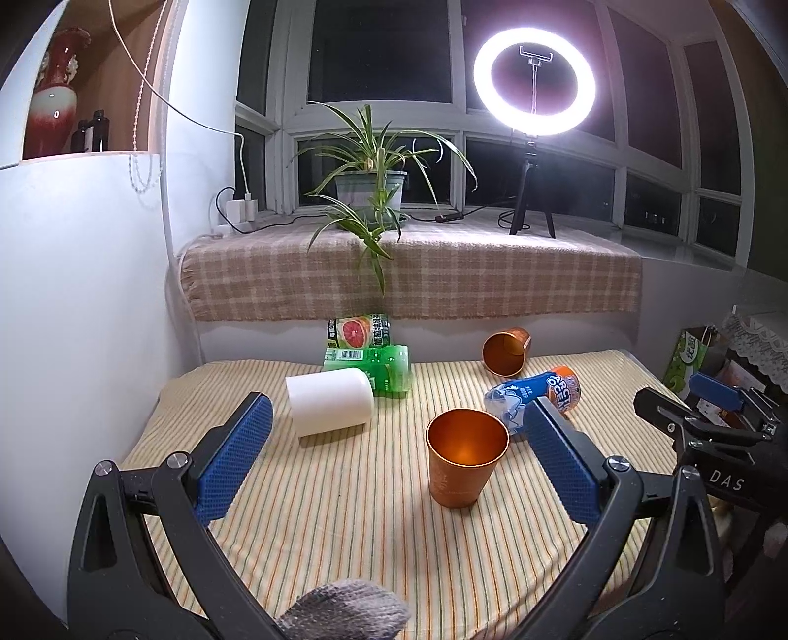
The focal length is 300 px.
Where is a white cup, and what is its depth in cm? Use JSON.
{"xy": [331, 400], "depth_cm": 31.9}
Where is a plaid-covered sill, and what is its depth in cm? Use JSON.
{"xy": [418, 276], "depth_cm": 48.4}
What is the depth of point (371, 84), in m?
0.97
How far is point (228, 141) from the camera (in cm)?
59.7
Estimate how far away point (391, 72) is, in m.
0.95
